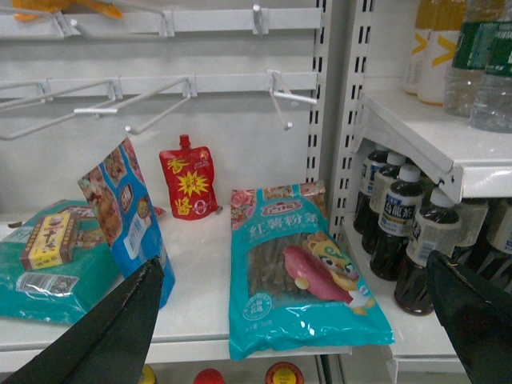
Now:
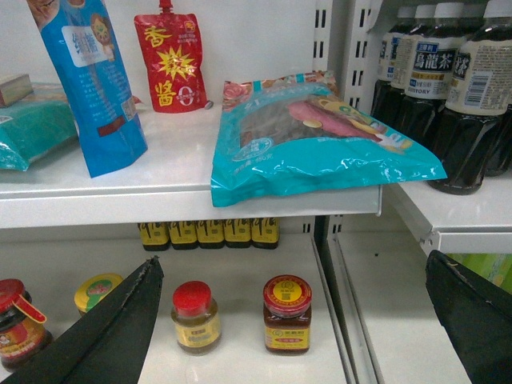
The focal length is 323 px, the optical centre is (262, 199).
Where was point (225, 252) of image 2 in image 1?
hidden
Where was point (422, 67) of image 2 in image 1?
[390, 213]
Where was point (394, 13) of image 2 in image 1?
[372, 144]
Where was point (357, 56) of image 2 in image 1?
[343, 168]
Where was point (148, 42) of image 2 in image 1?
[170, 170]
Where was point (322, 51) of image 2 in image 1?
[314, 164]
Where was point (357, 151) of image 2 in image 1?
[332, 319]
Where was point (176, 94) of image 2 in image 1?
[192, 206]
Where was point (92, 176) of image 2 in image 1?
hidden
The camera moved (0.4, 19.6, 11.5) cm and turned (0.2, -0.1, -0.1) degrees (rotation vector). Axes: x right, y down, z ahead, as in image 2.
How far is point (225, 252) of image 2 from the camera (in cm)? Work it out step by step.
Same point in image 1: hidden, so can't triangulate
Estimated depth: about 71.4 cm
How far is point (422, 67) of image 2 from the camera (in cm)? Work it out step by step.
Same point in image 1: (390, 213)
Lens distortion: small
Corrected for the turn = (390, 213) rotated by (-0.2, 0.1, 0.1) degrees = (391, 214)
Disparity in y = 214 - 67 = 147 px
Pixels from centre = 214 - 199 = 15 px
Depth = (focal length * move down - pixels from centre * move ahead) / disparity = (323 * 19.6 - 15 * 11.5) / 147 = (6330.8 - 172.5) / 147 = 6158.3 / 147 = 41.9 cm
